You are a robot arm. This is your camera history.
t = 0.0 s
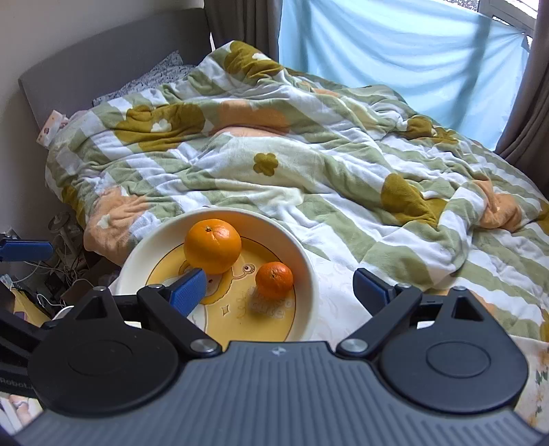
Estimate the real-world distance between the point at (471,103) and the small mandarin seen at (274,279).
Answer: about 1.326 meters
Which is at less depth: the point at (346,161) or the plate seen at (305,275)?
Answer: the plate seen at (305,275)
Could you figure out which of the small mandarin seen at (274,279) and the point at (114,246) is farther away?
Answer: the point at (114,246)
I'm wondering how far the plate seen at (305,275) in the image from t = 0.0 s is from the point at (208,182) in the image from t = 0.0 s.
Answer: about 0.456 meters
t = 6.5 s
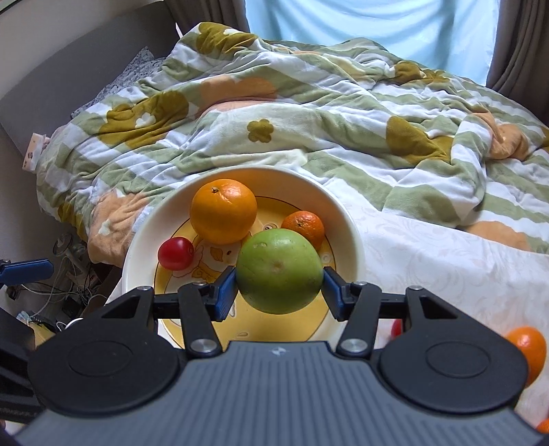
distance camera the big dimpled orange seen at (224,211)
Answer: about 0.197 meters
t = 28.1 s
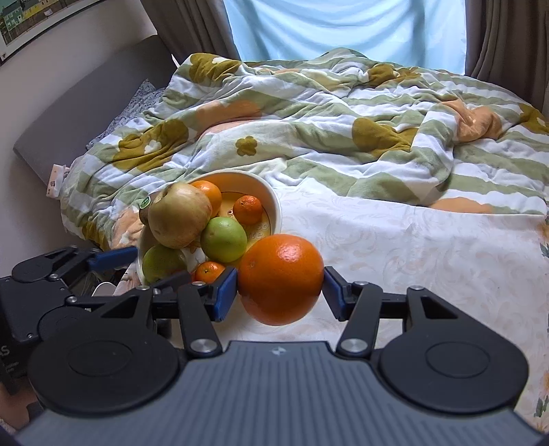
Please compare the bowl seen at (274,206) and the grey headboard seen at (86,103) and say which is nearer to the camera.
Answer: the bowl
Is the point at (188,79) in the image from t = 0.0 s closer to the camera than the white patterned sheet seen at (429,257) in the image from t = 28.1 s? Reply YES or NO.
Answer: NO
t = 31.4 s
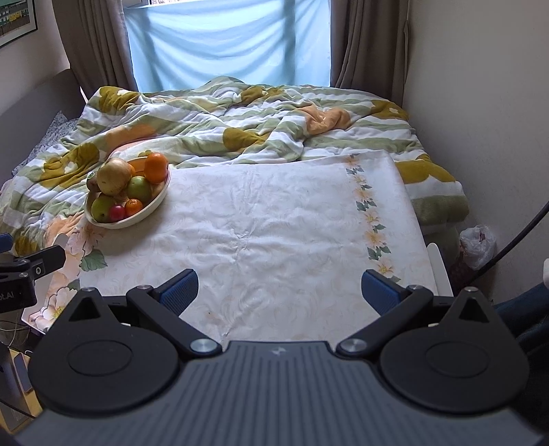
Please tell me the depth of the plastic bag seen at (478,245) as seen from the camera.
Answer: about 0.632 meters
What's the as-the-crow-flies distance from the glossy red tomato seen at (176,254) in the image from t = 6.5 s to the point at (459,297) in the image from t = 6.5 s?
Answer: about 0.246 meters
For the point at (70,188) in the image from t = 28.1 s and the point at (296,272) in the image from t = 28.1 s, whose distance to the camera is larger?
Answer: the point at (70,188) in the image from t = 28.1 s
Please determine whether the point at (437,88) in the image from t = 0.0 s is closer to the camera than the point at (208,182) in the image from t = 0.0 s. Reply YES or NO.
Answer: NO
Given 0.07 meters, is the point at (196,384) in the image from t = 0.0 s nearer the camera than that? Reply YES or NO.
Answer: YES
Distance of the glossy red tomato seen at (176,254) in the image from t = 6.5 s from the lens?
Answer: about 0.201 meters
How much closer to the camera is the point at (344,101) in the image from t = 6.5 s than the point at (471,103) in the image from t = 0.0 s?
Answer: 0.290 meters
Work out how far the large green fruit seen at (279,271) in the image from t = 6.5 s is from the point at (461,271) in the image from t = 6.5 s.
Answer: about 0.181 meters
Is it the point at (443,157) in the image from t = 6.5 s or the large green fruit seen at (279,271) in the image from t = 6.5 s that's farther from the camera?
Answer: the point at (443,157) in the image from t = 6.5 s
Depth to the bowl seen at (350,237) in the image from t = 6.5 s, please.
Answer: about 0.185 meters
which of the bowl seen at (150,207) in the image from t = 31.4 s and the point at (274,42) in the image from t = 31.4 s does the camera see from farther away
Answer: the point at (274,42) in the image from t = 31.4 s
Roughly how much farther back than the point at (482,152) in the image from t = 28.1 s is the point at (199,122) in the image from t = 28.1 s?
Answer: about 0.313 meters
